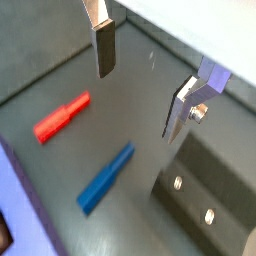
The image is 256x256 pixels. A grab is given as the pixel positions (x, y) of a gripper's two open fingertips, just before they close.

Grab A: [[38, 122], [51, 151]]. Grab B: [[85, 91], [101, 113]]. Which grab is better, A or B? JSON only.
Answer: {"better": "A", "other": "off_balance"}

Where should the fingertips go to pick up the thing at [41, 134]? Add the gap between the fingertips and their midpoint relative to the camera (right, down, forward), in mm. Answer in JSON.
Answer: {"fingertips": [[50, 110], [73, 136]], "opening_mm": 64, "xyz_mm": [-111, -8, 272]}

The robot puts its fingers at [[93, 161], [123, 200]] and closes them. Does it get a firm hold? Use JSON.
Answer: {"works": true}

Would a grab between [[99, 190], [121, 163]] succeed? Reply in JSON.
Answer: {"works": false, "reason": "too_narrow"}

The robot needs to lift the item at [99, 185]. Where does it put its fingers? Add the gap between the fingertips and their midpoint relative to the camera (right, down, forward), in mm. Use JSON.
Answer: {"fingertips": [[101, 166], [118, 190]], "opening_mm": 39, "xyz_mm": [-23, 54, 233]}

